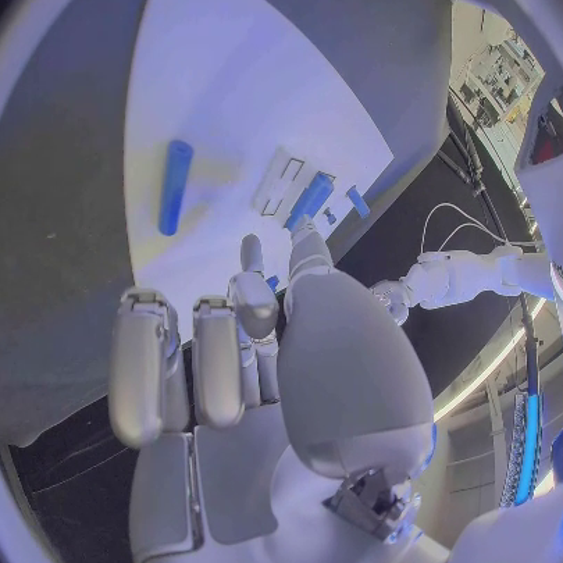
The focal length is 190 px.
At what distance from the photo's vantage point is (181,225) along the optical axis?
13.1 centimetres

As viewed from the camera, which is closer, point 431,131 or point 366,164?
point 366,164

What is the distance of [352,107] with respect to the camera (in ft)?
0.459

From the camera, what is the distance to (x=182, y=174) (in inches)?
3.46

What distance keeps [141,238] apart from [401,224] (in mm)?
769

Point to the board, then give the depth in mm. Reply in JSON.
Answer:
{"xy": [278, 181], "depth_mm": 152}

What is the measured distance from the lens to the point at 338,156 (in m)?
0.188

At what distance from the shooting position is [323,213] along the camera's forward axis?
273 millimetres

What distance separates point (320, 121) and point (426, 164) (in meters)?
0.617

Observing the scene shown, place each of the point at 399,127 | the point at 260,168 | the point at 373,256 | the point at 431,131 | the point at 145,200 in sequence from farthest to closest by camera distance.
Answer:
1. the point at 373,256
2. the point at 431,131
3. the point at 399,127
4. the point at 260,168
5. the point at 145,200

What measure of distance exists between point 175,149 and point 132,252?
7.5 centimetres

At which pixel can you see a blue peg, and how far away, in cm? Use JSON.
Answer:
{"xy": [174, 185], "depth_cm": 9.0}

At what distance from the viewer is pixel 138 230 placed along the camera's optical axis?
0.348 ft

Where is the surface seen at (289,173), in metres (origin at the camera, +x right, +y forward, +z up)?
(0.007, 0.151, 0.075)

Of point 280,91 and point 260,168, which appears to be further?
point 260,168

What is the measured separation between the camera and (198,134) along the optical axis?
0.090 metres

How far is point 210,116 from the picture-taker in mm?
86

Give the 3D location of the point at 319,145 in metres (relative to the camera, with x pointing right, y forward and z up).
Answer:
(0.035, 0.159, 0.104)

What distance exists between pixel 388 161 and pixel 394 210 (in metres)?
0.417
